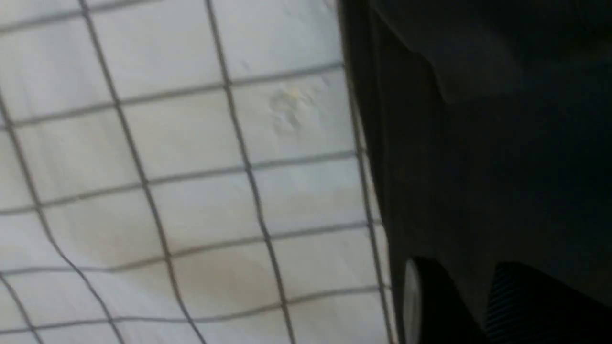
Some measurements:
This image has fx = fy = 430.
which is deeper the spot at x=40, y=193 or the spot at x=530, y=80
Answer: The spot at x=40, y=193.
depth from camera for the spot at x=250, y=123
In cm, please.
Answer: Roughly 17.3 cm.
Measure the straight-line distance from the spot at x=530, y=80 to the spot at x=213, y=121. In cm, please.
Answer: Roughly 12.0 cm.
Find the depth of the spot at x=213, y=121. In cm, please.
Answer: Roughly 17.4 cm.
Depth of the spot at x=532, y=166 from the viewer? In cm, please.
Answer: Roughly 17.1 cm.
